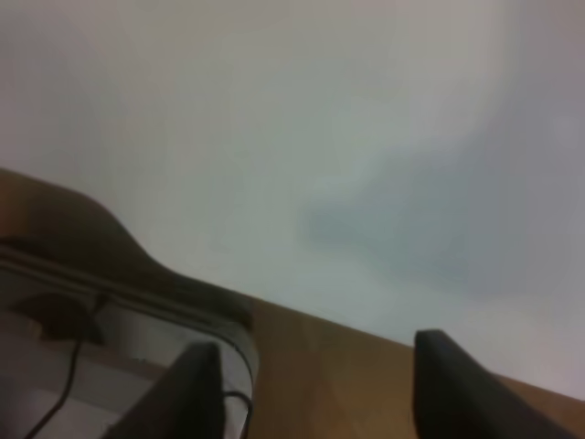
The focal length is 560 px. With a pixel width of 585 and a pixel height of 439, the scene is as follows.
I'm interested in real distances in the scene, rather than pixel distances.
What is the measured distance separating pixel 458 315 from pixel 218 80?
0.584 ft

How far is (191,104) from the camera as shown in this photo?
29.1 centimetres

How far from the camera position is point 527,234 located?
0.298 m

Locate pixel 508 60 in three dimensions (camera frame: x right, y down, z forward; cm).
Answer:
(11.1, -8.3, 29.2)

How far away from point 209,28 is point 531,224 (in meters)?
0.197

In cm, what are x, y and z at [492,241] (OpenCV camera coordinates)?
(10.5, 1.1, 29.8)

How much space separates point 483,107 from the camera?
0.962 feet

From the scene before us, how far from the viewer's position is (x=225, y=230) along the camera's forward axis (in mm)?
295

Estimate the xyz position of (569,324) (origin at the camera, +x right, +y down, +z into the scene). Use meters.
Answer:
(0.148, 0.056, 0.302)

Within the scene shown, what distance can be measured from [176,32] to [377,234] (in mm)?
148

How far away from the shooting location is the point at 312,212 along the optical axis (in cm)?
29.6

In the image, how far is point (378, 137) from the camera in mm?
294

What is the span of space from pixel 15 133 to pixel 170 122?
0.260 ft

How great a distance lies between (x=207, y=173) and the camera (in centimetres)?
29.3

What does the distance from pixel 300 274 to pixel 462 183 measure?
0.099 m

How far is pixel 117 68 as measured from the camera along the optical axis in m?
0.289

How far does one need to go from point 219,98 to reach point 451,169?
0.127m

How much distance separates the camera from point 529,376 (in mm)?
303
